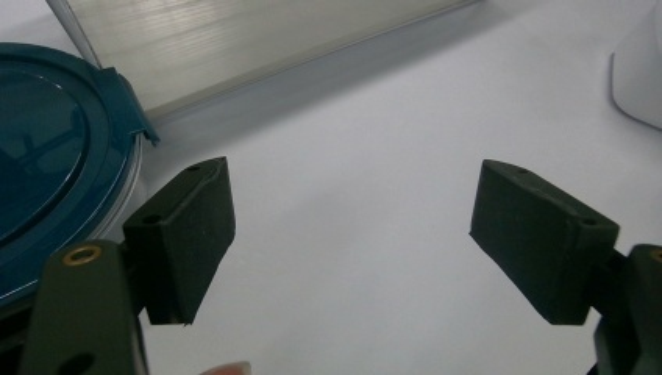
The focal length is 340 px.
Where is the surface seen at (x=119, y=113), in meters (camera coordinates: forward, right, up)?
(0.170, -0.107, 0.038)

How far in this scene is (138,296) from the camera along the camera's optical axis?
0.07 meters

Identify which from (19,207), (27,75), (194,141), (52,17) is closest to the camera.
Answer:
(19,207)

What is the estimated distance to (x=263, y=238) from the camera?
215 mm

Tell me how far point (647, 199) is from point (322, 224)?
0.26 m

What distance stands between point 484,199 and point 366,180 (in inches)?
5.77

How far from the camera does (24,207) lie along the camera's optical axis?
14.1 cm

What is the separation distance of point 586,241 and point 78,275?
0.337ft

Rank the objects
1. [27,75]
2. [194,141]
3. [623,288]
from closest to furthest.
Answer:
[623,288]
[27,75]
[194,141]

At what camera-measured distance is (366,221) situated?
0.23 meters

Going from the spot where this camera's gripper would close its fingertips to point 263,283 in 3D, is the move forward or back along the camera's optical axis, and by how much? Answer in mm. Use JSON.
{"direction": "forward", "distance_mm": 90}

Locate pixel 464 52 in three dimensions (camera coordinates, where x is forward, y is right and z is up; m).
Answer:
(0.333, 0.132, 0.134)

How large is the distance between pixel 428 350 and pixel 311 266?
0.273 feet

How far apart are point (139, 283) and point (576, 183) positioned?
30.9 cm

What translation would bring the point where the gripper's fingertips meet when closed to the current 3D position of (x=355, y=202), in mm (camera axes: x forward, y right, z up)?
(125, 7, -8)

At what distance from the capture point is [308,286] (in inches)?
8.01

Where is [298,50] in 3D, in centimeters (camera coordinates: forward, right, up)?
(28.7, -2.7, 11.6)

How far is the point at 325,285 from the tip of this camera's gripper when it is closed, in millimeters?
111

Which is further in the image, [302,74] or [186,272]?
[302,74]

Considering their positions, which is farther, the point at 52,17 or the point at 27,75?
the point at 52,17

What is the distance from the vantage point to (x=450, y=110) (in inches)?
11.49

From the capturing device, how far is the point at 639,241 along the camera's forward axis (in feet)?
0.82

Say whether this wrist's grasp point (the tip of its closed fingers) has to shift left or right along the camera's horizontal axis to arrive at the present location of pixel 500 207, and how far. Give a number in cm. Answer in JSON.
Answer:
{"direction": "right", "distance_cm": 3.8}

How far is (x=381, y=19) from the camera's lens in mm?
324

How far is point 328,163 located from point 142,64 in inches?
6.34

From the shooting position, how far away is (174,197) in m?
0.08

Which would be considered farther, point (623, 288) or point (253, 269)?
point (253, 269)
